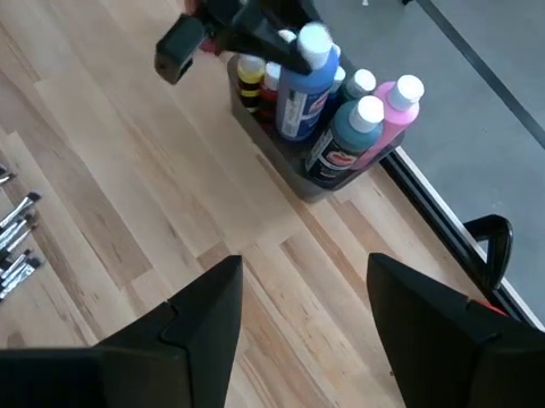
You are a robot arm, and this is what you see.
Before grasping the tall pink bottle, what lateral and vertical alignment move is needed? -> Right: 10.5 cm, up: 3.3 cm.
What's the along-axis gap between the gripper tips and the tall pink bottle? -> 26.8 cm.
